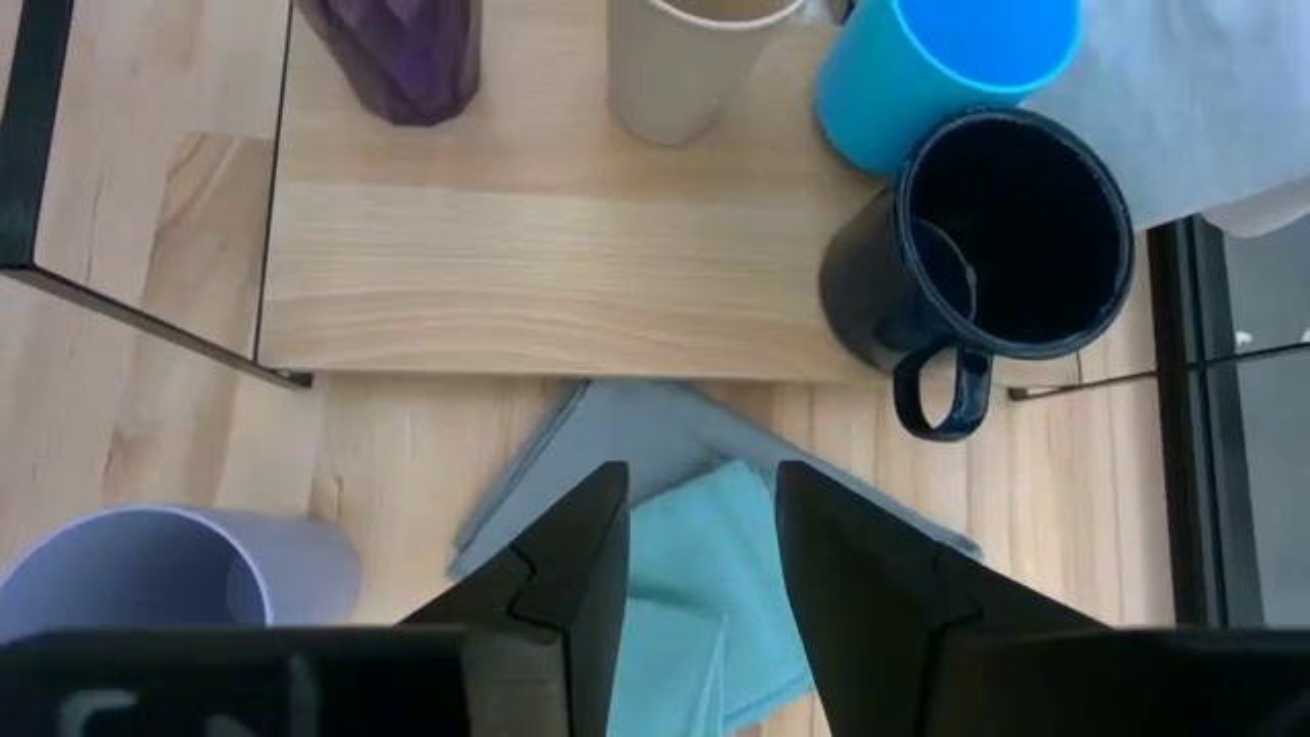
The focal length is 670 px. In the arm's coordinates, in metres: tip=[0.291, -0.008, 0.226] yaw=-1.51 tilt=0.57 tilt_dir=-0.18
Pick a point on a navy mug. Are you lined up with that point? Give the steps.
Navy mug: at (1006, 244)
Going straight down, the gripper lands at: (598, 498)
Offset right in the image ≈ 0.181 m
Offset up in the image ≈ 0.116 m
Image right, in the arm's axes = (cos(yaw), sin(yaw)) = (cos(-1.51), sin(-1.51)) = (0.061, -0.998)
Image up, in the arm's axes = (-sin(yaw), cos(yaw)) = (0.998, 0.061)
Move = offset right × image right + offset up × image up = 0.181 × (0.061, -0.998) + 0.116 × (0.998, 0.061) = (0.127, -0.174) m
New position = tip + move = (0.291, -0.008) + (0.127, -0.174) = (0.418, -0.182) m
Length of the move = √(0.127² + (-0.174)²) = 0.215 m
Lined up (within 0.02 m)? 0.215 ≥ 0.02, so no
